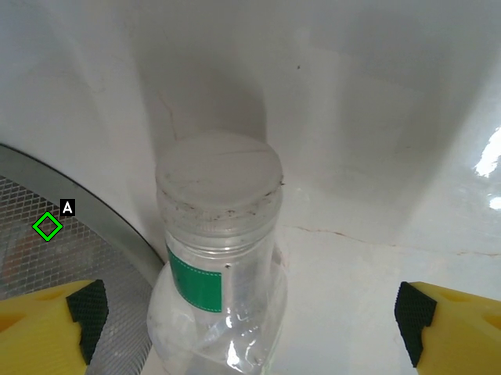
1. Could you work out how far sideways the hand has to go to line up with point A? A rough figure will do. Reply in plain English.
Seen from the wrist camera, point A is offset from the fingertips by 0.11 m left.
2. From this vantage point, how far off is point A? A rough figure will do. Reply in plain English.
Point A appears at a camera distance of 0.17 m.
